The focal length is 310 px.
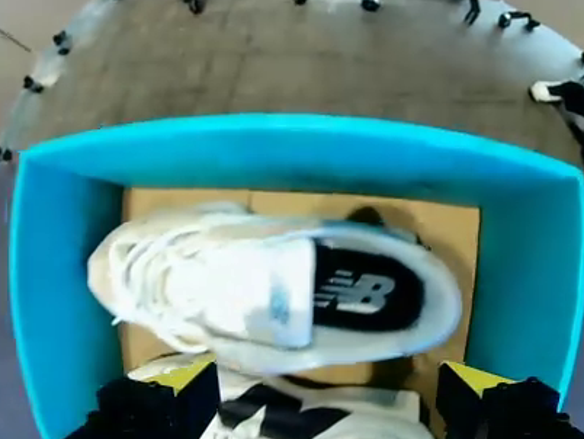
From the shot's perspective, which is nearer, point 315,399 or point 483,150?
point 483,150

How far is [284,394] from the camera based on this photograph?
21.4 centimetres

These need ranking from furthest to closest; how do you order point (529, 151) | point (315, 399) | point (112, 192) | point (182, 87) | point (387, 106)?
point (182, 87) → point (387, 106) → point (112, 192) → point (315, 399) → point (529, 151)

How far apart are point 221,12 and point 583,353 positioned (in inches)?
66.70

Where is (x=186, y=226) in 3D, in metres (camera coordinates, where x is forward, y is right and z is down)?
(0.192, -0.069, 0.003)

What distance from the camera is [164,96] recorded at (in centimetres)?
118.6

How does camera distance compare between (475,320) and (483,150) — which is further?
(475,320)

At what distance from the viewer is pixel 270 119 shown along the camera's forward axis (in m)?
0.14

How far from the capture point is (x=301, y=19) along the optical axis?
45.54 inches

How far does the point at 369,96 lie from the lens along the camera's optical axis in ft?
3.54

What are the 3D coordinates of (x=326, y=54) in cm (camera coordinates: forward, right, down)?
(112.1, 11.9, -68.0)

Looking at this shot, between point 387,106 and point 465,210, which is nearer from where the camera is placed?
point 465,210

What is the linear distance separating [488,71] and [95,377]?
1.57 meters

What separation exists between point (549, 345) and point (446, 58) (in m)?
1.32

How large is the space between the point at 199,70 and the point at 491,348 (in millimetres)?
1366

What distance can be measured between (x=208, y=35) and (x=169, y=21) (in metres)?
0.31

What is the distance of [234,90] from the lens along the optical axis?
3.750 ft

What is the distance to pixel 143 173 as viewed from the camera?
229 mm

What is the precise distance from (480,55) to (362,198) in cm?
133.9

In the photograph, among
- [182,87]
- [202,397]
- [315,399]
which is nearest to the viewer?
[202,397]

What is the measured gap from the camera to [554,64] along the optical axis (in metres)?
1.02

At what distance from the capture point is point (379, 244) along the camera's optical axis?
0.567ft

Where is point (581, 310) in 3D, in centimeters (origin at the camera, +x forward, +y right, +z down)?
(10.7, 16.0, 4.6)
